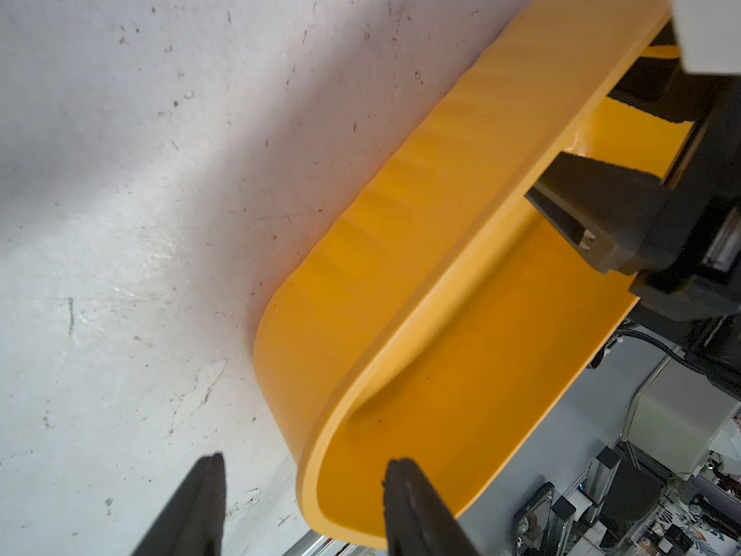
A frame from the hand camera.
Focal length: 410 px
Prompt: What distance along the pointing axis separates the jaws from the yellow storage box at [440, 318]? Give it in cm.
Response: Estimated 14.4 centimeters.

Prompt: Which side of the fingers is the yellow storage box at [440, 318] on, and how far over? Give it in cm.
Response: Best guess: 7.9 centimeters right.

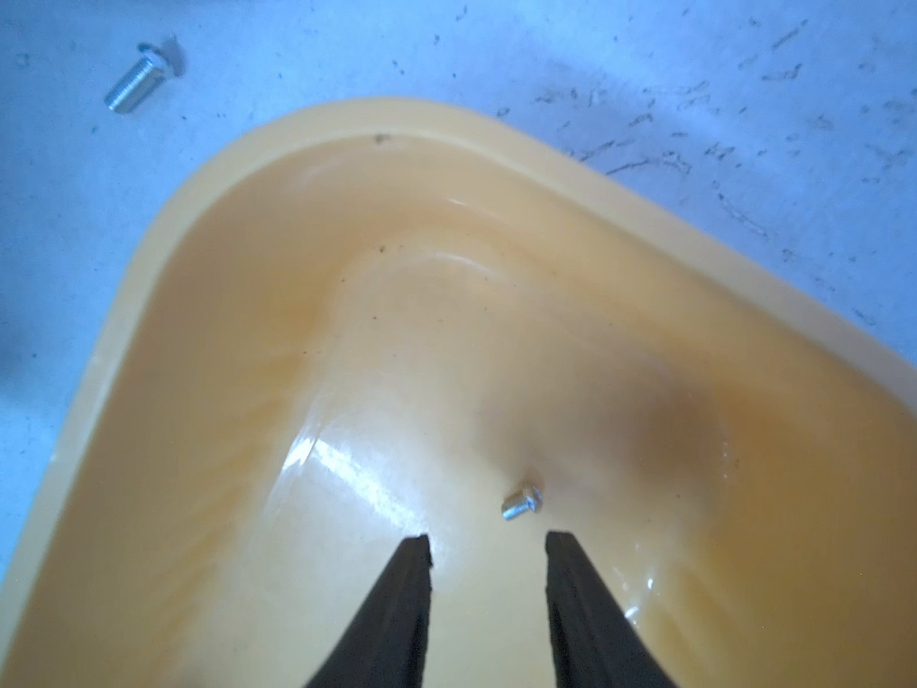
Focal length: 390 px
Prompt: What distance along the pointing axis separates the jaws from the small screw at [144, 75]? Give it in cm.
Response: Estimated 7.9 centimeters.

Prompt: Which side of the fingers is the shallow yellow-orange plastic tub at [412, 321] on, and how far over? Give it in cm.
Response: Best guess: 2.5 centimeters left.

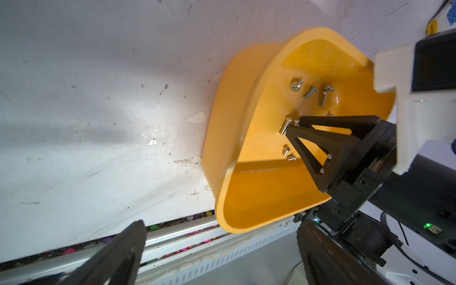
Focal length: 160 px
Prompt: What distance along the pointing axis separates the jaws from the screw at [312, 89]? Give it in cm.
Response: Estimated 14.9 centimeters.

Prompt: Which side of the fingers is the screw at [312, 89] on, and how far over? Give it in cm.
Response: Best guess: 11.4 centimeters right.

